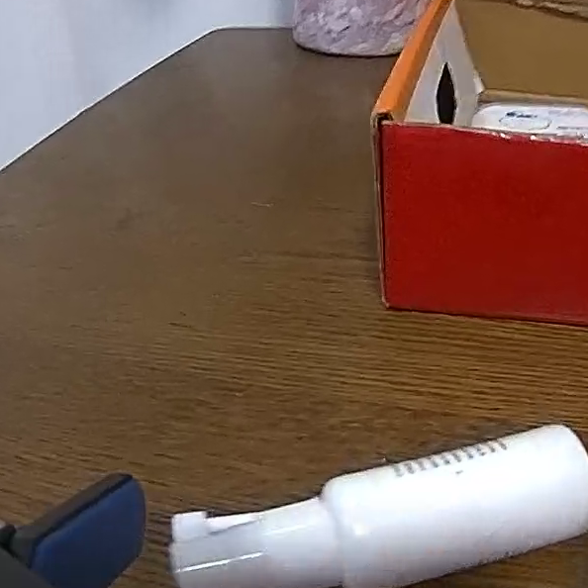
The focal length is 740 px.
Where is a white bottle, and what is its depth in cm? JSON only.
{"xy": [422, 519], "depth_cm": 15.2}
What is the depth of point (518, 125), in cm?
28.4
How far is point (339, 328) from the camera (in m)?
0.249
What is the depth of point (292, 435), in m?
0.207
